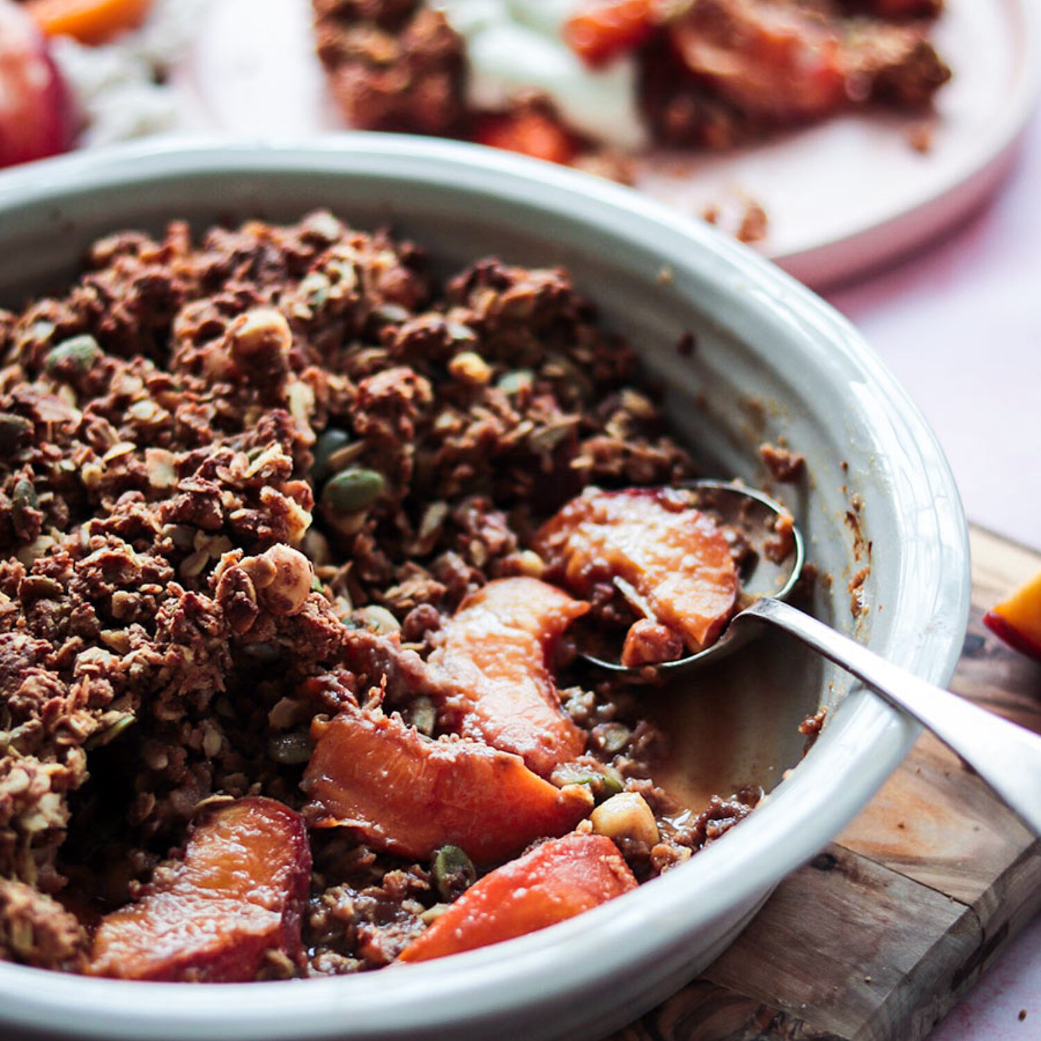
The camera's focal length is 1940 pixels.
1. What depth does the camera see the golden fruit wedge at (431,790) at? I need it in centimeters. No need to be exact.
Its depth is about 37 centimeters.
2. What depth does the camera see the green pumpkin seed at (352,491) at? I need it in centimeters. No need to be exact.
Its depth is about 41 centimeters.
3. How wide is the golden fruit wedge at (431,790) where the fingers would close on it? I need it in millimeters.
I'd put it at 23 millimeters.
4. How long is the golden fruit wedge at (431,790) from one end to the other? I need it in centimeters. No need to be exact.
Estimated 5 centimeters.
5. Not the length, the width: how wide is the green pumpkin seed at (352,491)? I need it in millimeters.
That'd be about 9 millimeters.
